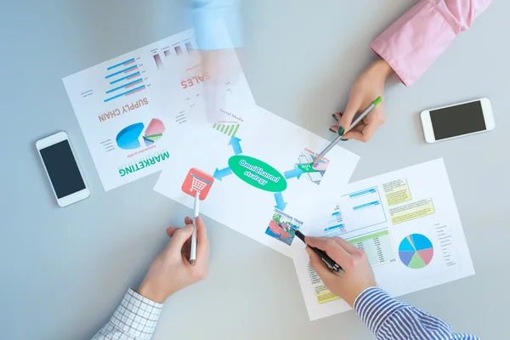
* **depth of the white smartphone at pixel (457, 120) (centimeters):** 103.0
* **depth of the point at (358, 109) (centimeters):** 100.1
* **depth of the pen at pixel (194, 231) (centimeters):** 99.7
